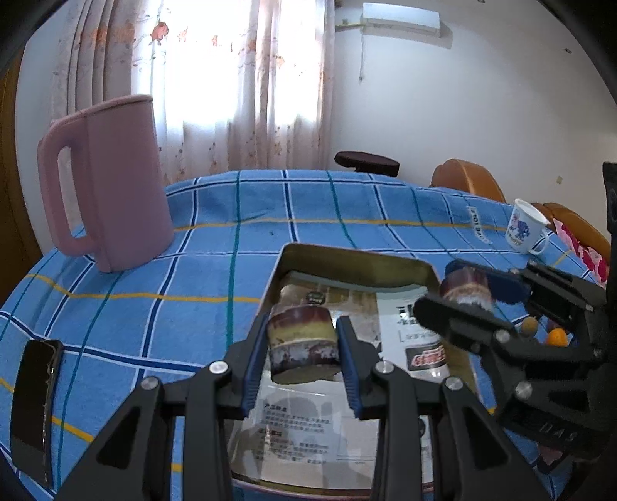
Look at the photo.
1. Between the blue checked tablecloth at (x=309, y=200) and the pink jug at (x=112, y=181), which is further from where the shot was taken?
the blue checked tablecloth
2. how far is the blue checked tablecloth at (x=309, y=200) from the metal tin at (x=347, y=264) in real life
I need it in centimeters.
about 17.4 centimeters
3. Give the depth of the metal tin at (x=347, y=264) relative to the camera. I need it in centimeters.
about 23.0 centimeters
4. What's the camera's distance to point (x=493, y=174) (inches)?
about 68.9 inches
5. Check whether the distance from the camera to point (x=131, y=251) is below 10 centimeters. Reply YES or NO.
NO
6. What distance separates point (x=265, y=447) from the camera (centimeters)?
about 11.1 centimeters
